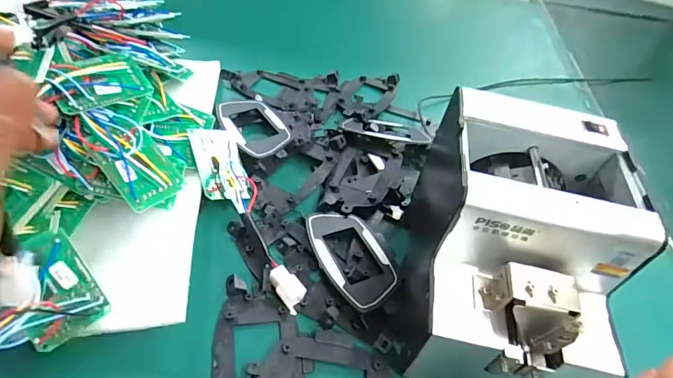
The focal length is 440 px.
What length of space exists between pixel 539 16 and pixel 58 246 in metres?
0.84

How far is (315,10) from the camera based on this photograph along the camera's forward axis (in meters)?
1.06

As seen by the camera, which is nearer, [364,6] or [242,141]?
[242,141]

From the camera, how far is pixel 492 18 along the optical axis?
874 millimetres

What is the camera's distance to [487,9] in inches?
35.18

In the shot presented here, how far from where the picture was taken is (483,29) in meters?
0.88

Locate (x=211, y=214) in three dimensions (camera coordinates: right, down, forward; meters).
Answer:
(-0.113, 0.023, 0.396)

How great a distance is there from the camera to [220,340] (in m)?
0.32

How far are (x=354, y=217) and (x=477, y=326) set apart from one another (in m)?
0.16

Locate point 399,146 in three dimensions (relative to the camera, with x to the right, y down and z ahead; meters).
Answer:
(0.069, -0.047, 0.482)

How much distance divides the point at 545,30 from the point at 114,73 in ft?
2.35

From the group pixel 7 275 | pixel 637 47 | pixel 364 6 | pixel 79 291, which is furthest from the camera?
pixel 364 6

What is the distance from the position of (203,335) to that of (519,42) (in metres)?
0.75

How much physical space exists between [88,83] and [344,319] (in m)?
0.29

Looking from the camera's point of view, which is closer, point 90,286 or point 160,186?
point 90,286

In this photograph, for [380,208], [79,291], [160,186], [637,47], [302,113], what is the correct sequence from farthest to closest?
[637,47], [302,113], [380,208], [160,186], [79,291]

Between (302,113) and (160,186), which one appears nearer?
(160,186)

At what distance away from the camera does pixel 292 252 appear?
0.38m

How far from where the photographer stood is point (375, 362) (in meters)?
0.33

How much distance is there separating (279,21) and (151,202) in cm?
82.2

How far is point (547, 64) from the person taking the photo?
0.74 m

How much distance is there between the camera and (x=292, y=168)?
44.5 cm

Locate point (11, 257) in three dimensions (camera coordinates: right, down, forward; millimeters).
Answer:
(-178, 38, 239)
